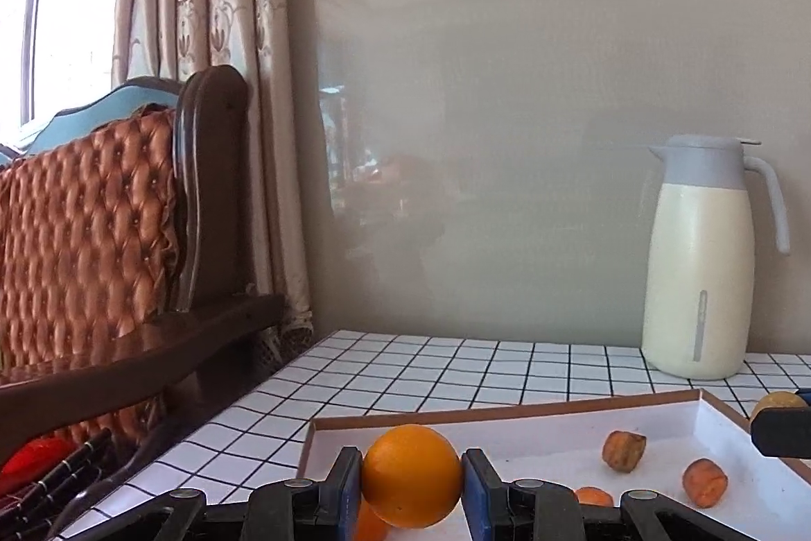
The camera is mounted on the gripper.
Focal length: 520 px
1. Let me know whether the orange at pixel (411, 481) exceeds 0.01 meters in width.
yes
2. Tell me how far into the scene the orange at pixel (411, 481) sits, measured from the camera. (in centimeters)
approximately 13.6 centimeters
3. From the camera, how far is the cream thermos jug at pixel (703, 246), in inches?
approximately 19.2 inches
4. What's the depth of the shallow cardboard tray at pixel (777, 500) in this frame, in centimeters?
approximately 28.9 centimeters
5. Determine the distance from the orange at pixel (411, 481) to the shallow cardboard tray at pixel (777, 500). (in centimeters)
approximately 31.1 centimeters
